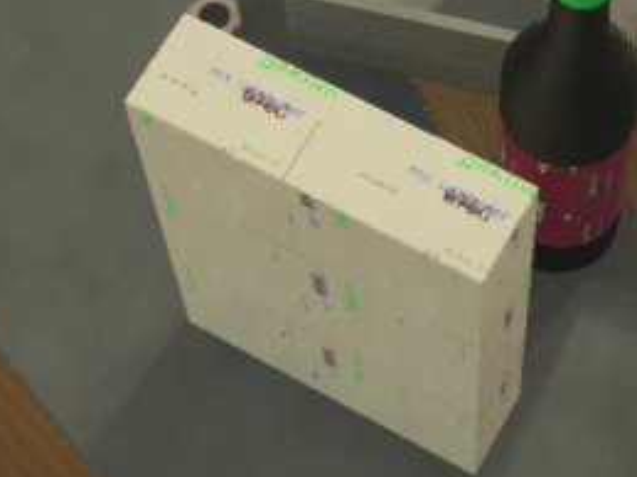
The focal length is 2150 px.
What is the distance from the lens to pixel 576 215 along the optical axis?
1.224 meters

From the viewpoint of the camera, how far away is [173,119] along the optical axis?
102.8cm

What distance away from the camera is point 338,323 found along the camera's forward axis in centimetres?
115.1

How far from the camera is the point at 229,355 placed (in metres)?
1.295

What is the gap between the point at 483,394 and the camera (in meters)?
1.145

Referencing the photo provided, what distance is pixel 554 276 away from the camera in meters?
1.304

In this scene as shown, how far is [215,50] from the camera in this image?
1041 mm

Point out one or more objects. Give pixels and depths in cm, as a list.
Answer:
- bottle [571, 111]: 111.9 cm

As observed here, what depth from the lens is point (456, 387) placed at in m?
1.135
